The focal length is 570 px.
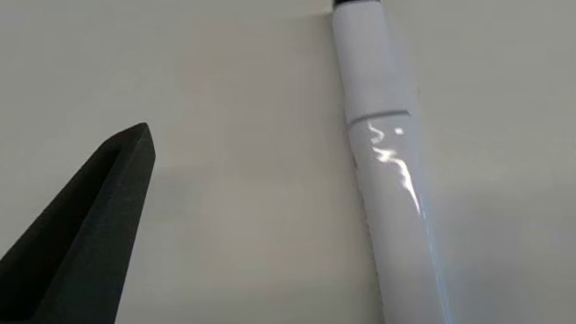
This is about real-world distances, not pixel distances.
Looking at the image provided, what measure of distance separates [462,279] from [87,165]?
9.9 cm

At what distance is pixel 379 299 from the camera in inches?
5.80

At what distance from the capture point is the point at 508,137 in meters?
0.158

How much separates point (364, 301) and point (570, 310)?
0.184ft

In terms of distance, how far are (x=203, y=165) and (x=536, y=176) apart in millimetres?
93

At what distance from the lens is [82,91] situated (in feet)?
0.527

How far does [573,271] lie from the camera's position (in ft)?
0.487

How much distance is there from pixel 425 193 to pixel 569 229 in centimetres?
4.2

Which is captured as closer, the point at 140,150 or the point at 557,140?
the point at 140,150

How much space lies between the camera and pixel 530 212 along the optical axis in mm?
152

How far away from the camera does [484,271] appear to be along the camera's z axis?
0.488ft

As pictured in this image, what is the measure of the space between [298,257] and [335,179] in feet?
0.077

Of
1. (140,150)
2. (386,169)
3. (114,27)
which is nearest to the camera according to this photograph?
(140,150)

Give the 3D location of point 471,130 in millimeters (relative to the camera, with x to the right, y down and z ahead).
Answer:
(53, -9, 158)

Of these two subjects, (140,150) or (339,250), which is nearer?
(140,150)

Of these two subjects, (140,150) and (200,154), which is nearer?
(140,150)

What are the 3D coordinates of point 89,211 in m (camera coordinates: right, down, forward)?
(-0.032, 0.008, 0.094)

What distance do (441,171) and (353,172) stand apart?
25mm

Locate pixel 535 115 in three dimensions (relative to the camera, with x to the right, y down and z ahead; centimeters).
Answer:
(7.2, -1.4, 15.9)

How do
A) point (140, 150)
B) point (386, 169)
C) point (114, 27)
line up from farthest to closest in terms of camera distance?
point (114, 27) > point (386, 169) > point (140, 150)

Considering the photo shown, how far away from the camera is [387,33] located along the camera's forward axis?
0.497 ft

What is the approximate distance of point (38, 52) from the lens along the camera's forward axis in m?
0.164

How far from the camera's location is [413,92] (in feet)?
0.528
